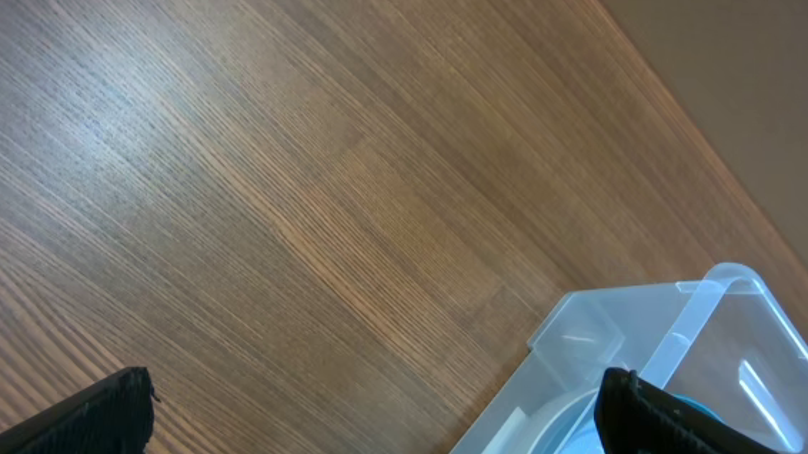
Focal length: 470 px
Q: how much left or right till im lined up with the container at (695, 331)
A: 0.179 m to the right, roughly.
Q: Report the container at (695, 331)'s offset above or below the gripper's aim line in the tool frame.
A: Shift 0.094 m down.
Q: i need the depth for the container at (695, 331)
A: Somewhere near 0.257 m.
